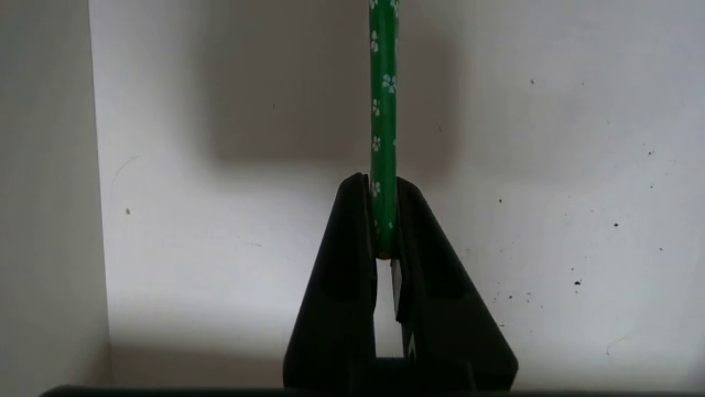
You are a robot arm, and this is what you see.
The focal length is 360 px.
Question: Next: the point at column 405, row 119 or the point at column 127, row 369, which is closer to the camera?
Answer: the point at column 405, row 119

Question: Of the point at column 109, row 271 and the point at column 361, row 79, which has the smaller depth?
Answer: the point at column 361, row 79

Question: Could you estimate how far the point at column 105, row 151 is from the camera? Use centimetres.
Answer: 14.4 cm

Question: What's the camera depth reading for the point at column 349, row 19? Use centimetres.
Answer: 12.6 cm

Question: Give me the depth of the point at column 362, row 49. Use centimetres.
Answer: 13.0 cm

